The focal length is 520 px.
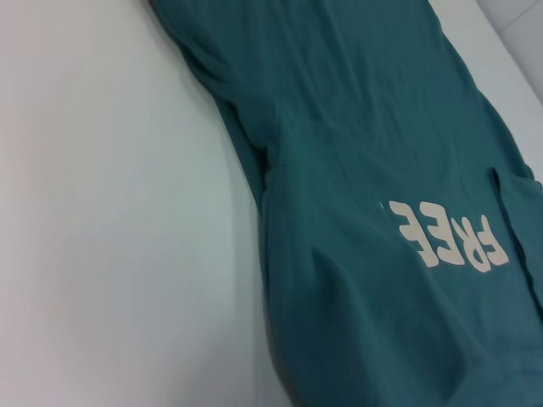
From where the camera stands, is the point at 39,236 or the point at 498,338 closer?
the point at 39,236

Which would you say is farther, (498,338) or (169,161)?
(498,338)

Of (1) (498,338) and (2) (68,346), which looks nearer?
(2) (68,346)

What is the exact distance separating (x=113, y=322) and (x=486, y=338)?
0.926 feet

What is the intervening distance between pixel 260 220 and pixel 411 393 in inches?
4.89

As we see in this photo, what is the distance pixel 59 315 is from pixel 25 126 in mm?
87

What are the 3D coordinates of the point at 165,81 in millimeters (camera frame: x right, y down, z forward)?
(-59, -73, 301)

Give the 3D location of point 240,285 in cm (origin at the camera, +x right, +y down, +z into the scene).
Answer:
(-1.3, 3.9, 25.5)

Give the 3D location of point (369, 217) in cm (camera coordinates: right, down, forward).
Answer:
(6.9, 0.7, 34.6)

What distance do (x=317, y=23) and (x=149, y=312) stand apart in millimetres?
335

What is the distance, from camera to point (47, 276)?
198 mm

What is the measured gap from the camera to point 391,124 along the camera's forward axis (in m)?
0.450

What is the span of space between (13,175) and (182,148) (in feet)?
0.301

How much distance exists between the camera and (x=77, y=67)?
26.5cm

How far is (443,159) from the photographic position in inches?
18.87

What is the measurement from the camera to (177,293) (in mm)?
230

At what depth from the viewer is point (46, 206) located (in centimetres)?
21.3

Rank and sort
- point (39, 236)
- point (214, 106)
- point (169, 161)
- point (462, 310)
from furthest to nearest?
point (462, 310), point (214, 106), point (169, 161), point (39, 236)

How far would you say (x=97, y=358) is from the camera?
0.194 meters

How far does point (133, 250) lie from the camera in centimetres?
22.8

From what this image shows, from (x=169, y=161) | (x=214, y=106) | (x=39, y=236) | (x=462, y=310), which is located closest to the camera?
(x=39, y=236)

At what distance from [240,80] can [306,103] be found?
7.6 cm

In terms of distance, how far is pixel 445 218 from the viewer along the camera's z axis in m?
0.426
